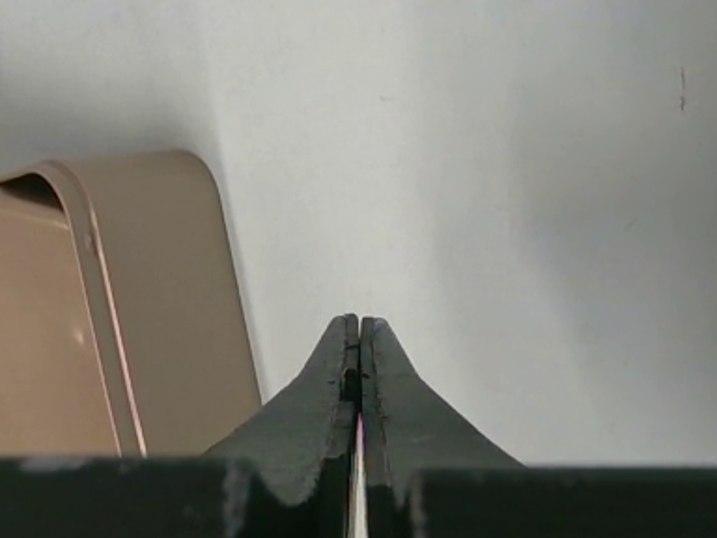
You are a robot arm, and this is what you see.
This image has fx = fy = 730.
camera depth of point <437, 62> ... 196 millimetres.
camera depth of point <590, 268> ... 181 millimetres.
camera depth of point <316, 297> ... 241 millimetres.
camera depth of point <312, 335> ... 245 millimetres.
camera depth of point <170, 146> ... 271 millimetres.
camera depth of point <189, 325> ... 246 millimetres.
